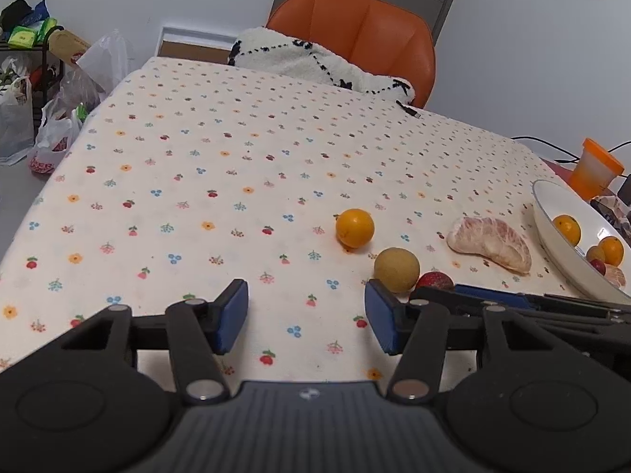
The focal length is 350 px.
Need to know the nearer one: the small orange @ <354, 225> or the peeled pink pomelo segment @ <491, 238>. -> small orange
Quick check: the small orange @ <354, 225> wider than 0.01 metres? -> Yep.
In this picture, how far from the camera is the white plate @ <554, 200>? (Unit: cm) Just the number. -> 37
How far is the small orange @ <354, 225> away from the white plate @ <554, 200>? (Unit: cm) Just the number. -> 32
